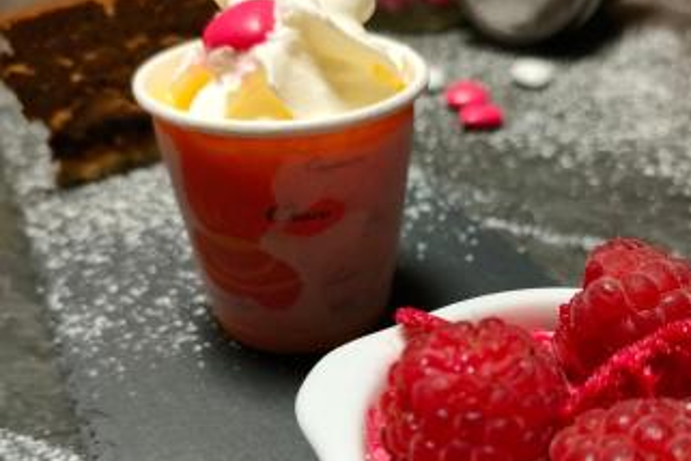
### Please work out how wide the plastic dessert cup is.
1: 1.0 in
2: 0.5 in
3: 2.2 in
3

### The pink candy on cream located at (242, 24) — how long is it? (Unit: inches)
0.5 in.

